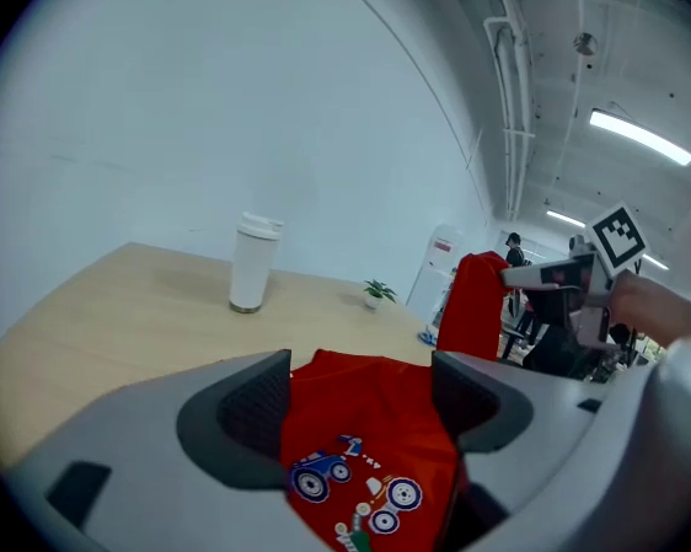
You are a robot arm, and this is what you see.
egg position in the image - no egg visible
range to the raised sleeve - 22 centimeters
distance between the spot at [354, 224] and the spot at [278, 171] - 50 centimeters
